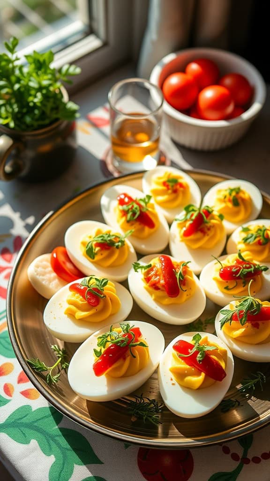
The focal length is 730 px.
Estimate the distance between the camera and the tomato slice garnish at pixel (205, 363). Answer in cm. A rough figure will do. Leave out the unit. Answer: 44
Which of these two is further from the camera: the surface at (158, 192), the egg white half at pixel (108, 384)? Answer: surface at (158, 192)
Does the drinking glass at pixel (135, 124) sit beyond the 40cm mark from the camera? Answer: yes
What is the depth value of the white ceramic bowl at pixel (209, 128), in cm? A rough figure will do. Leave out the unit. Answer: 56
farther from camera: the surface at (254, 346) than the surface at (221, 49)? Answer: no
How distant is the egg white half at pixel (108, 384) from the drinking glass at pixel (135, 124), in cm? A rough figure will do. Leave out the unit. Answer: 22
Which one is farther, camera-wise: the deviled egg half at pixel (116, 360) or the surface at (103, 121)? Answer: surface at (103, 121)
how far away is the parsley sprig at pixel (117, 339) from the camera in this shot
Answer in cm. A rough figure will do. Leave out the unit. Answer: 44
